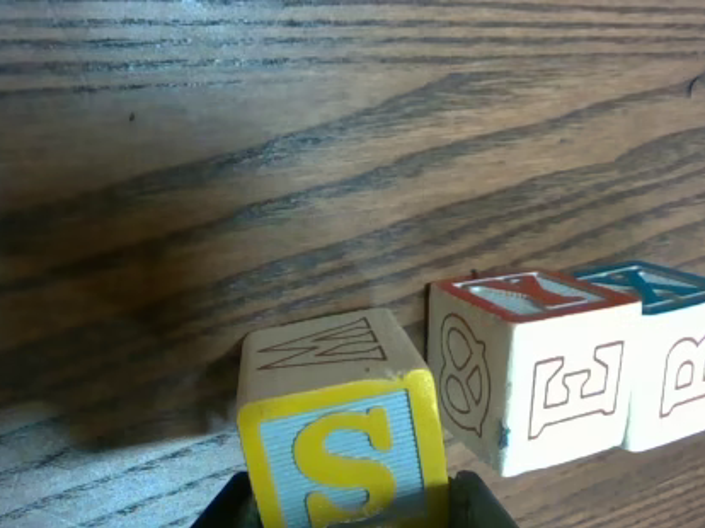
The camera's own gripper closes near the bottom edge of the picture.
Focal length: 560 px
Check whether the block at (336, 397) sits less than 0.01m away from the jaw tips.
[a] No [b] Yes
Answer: a
